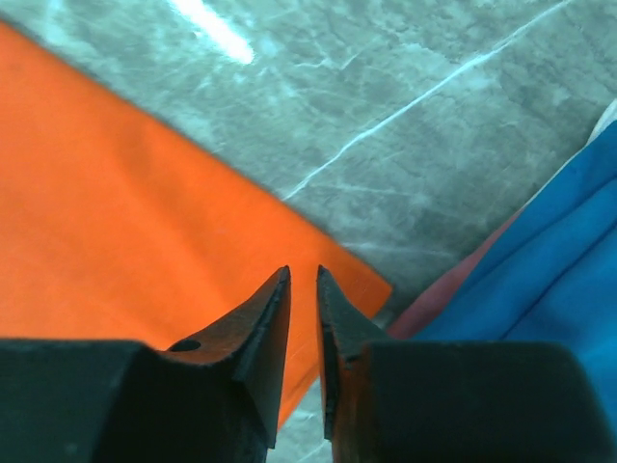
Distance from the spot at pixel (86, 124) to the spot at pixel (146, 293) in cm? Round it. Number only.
9
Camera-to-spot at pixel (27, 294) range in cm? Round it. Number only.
20
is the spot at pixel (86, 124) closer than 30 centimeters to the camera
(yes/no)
Yes.
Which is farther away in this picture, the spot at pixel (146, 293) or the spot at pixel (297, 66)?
spot at pixel (146, 293)
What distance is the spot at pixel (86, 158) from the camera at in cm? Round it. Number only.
18
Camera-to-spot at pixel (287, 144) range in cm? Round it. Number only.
18
